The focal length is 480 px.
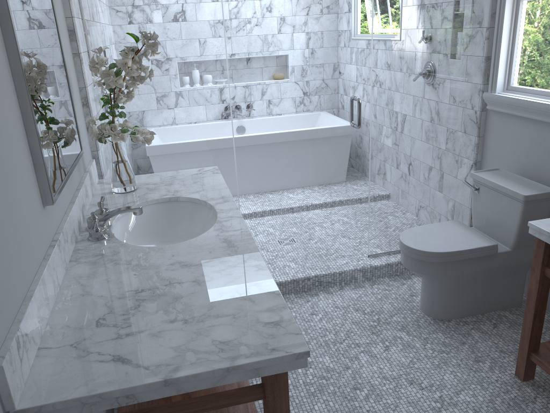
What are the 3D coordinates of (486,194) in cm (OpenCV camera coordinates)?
(118, -6, 265)

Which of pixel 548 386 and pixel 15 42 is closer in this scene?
pixel 15 42

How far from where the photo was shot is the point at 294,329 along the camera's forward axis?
116 cm

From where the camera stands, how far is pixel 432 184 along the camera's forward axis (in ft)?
18.2

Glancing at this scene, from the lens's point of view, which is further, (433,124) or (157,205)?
(433,124)

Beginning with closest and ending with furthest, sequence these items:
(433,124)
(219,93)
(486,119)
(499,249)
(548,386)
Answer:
(548,386), (499,249), (486,119), (433,124), (219,93)

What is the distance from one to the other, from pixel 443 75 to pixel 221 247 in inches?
187

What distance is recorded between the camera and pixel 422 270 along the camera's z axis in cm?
248

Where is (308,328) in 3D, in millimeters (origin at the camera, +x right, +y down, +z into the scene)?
(182, 674, 2628)

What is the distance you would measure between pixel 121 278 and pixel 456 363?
168 centimetres

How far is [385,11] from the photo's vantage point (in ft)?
20.8

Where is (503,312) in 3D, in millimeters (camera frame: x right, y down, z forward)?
(1282, 594, 2679)

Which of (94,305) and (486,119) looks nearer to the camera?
(94,305)

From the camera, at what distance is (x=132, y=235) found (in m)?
2.01

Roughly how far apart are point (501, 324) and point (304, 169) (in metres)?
3.54

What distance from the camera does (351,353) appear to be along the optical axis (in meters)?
2.42

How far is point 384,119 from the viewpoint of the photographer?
19.4 ft

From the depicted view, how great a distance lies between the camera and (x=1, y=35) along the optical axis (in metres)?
1.25

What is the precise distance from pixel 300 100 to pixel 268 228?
226 cm

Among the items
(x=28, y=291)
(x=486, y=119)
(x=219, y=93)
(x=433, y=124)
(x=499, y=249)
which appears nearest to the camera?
(x=28, y=291)

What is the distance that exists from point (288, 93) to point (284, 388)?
567cm

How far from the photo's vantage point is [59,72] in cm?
180

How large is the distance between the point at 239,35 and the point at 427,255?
197 inches
